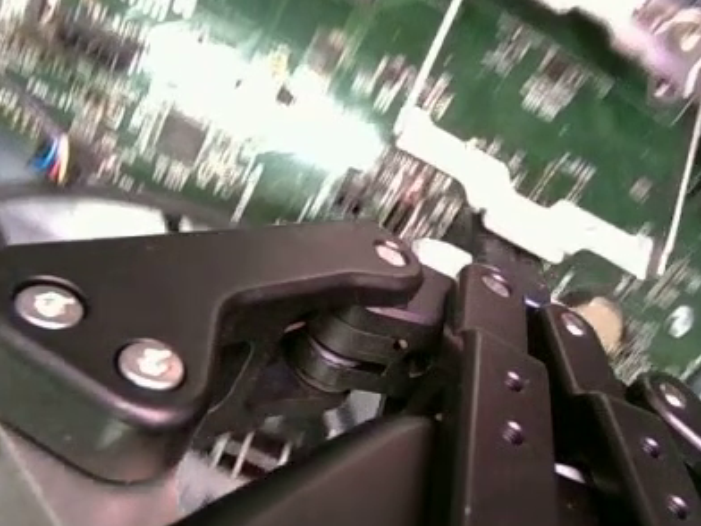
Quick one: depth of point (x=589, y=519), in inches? I'd estimate 3.3 in.
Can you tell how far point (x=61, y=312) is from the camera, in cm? 7.4 cm.
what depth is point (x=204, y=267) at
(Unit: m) Looks like 0.092 m.
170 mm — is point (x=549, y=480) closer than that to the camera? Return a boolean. True
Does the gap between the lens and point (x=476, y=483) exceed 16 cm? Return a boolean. False
